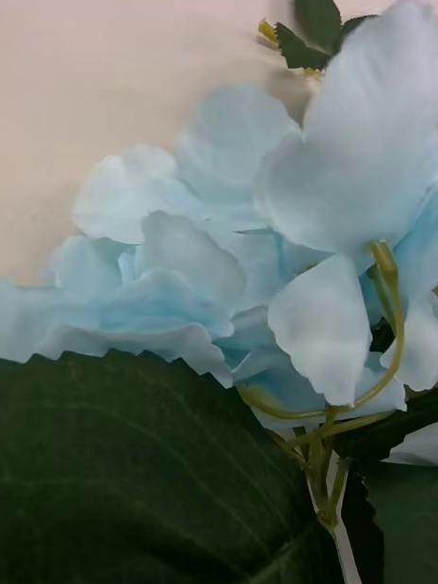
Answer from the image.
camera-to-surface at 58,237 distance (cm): 11.7
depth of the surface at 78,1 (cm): 13.4
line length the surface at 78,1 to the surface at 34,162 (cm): 6.8
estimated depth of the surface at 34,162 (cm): 11.8
